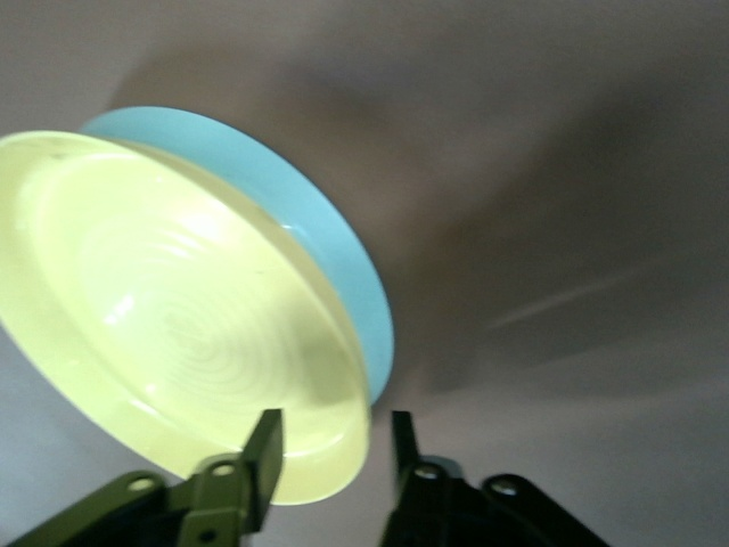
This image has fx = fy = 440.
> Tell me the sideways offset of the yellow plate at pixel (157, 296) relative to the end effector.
7.9 centimeters to the left
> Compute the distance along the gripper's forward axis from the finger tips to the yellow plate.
3.1 centimeters
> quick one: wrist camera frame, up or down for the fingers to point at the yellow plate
up
